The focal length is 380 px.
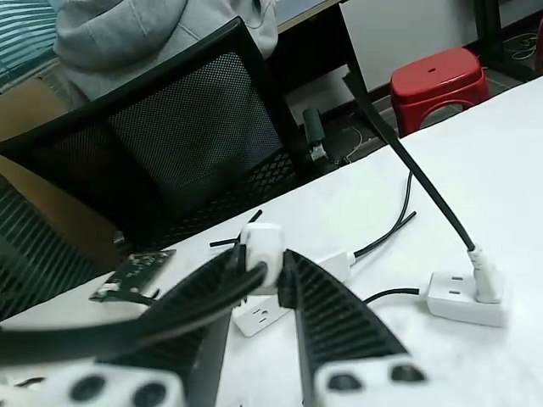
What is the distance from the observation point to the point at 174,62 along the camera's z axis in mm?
603

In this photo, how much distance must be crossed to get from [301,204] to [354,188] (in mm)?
63

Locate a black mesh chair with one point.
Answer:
[196,144]

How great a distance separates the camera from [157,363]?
81 millimetres

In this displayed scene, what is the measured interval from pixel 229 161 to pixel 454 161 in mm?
460

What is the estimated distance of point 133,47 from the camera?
2.210 feet

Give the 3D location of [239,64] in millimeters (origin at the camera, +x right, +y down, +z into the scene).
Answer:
(-45, -223, 642)

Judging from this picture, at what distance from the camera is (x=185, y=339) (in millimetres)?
88

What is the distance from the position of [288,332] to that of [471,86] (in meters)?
1.054

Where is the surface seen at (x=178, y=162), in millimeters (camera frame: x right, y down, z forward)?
(-169, -69, 738)

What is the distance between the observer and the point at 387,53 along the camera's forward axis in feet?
5.876

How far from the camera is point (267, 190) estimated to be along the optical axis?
0.831 metres

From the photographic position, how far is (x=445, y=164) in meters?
0.397

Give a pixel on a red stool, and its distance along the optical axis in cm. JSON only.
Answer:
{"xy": [437, 80], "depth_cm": 112.8}

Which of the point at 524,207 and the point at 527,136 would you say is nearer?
the point at 524,207

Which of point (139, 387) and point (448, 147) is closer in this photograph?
point (139, 387)

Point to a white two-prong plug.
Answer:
(264, 242)

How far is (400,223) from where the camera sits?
0.355 m

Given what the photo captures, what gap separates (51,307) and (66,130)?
0.937 feet

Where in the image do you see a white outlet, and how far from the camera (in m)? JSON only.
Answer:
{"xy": [256, 316], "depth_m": 0.319}
